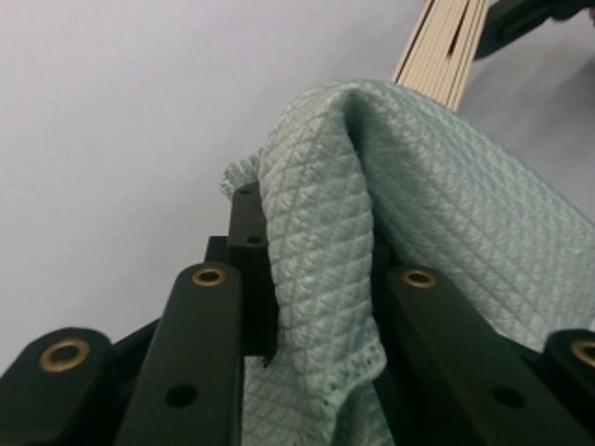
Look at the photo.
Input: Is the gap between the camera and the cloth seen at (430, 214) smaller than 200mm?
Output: yes
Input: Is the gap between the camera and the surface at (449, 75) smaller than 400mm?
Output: yes
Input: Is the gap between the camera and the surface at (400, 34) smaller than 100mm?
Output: no
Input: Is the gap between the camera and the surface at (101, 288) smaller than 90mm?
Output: no
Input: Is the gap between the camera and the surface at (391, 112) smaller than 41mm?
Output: no
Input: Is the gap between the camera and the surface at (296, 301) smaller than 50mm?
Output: no
